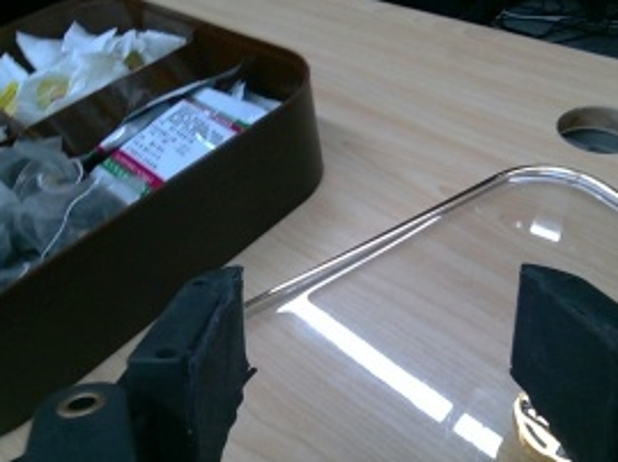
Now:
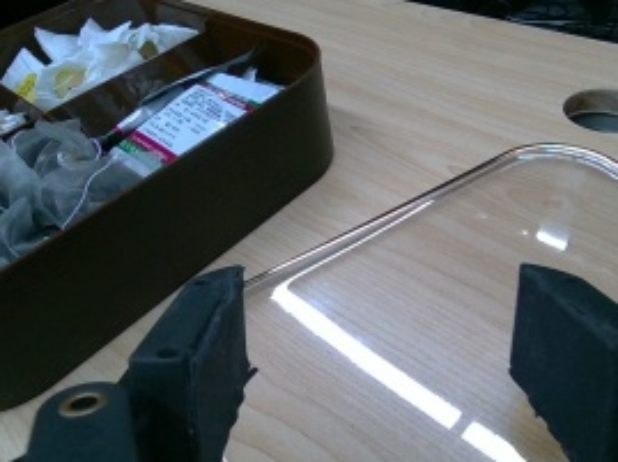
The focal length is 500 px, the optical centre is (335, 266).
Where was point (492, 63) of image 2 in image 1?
[486, 76]
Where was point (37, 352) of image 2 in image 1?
[17, 386]
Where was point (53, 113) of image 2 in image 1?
[35, 129]
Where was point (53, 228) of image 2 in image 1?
[34, 253]
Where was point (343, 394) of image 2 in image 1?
[330, 430]
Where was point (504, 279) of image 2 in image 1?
[495, 310]
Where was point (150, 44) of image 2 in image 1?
[136, 54]
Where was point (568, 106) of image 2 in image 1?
[562, 124]
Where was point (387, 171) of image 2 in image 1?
[377, 190]
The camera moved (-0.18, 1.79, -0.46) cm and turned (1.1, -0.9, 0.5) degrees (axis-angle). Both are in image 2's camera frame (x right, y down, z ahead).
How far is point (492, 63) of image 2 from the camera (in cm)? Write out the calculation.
Match in image 1: (486, 76)
Lens distortion: small
Corrected for the turn = (486, 76) rotated by (-1.1, 0.9, -0.5) degrees = (492, 85)
Shift in y = 85 - 63 = 22 px
Pixels from centre = 85 - 266 = -181 px
Depth = (focal length · move down - pixels from centre · move ahead) / shift = (500 · 1.79 - (-181) · (-0.46)) / 22 = (895 - 83.26) / 22 = 811.74 / 22 = 36.9 cm
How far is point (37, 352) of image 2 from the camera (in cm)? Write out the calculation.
Match in image 1: (17, 386)
Lens distortion: small
Corrected for the turn = (17, 386) rotated by (-1.1, 0.9, -0.5) degrees = (28, 398)
Shift in y = 398 - 352 = 46 px
Pixels from centre = 398 - 266 = 132 px
Depth = (focal length · move down - pixels from centre · move ahead) / shift = (500 · 1.79 - 132 · (-0.46)) / 46 = (895 - (-60.72)) / 46 = 955.72 / 46 = 20.8 cm
